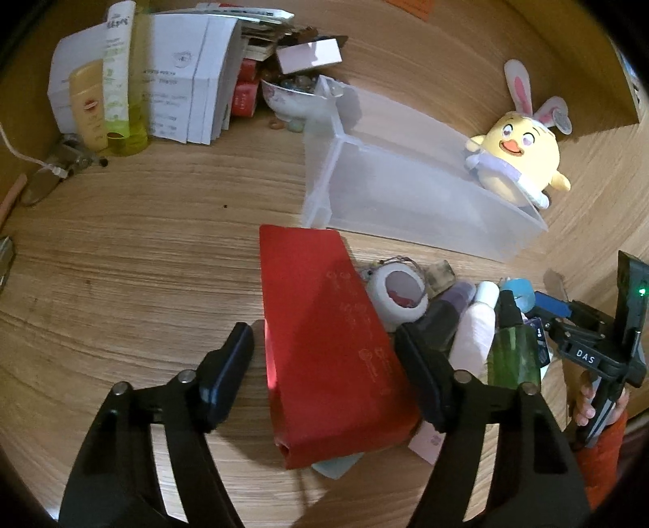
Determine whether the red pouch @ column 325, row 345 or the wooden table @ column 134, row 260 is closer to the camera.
The red pouch
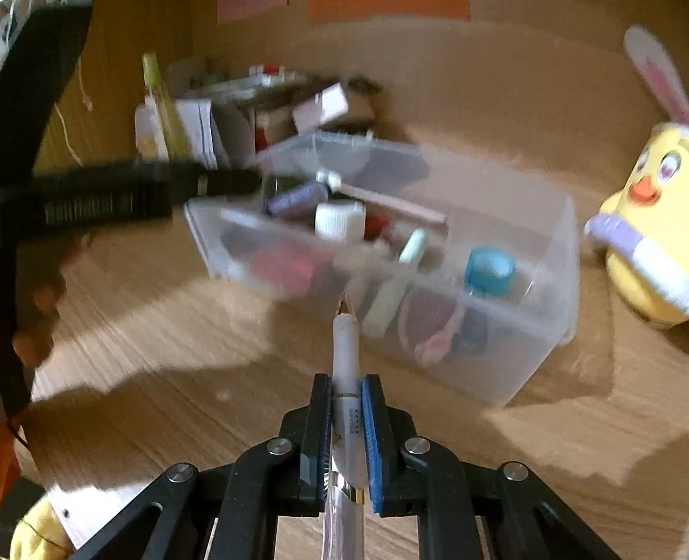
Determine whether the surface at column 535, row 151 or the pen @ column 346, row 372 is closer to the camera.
The pen @ column 346, row 372
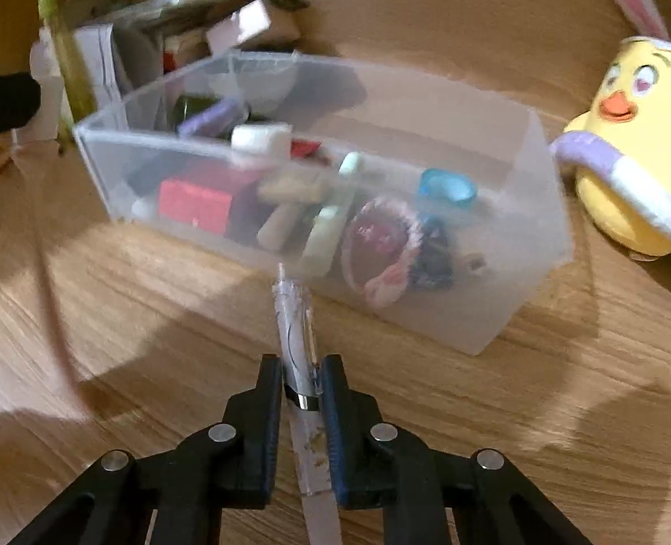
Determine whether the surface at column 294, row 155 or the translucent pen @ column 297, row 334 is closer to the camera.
The translucent pen @ column 297, row 334
